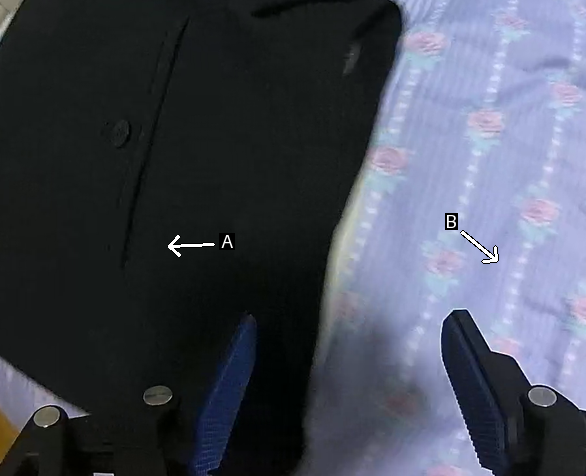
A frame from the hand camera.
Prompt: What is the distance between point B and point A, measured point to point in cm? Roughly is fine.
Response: 16 centimeters

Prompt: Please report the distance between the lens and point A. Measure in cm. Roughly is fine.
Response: 20 centimeters

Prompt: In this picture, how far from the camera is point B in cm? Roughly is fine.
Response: 17 centimeters

